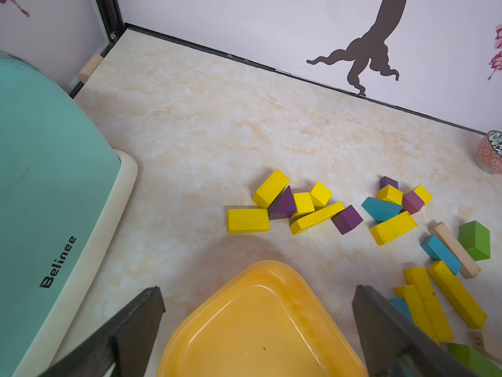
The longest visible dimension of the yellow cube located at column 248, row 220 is 2.4 inches.
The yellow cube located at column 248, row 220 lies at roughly 12.0 inches from the camera.
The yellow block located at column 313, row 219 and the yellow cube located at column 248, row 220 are 3.8 inches apart.
